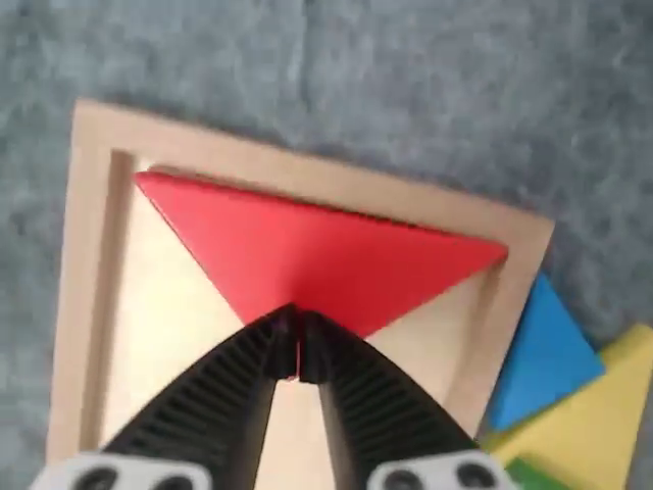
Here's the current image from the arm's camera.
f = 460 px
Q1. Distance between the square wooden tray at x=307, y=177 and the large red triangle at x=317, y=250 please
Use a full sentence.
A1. The real-world distance between the square wooden tray at x=307, y=177 and the large red triangle at x=317, y=250 is approximately 1.8 cm.

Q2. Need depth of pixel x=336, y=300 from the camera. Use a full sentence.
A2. Pixel x=336, y=300 is at a depth of 11.7 cm.

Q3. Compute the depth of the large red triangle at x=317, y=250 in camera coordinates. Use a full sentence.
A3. Seen from the camera, the large red triangle at x=317, y=250 lies at a depth of 11.3 cm.

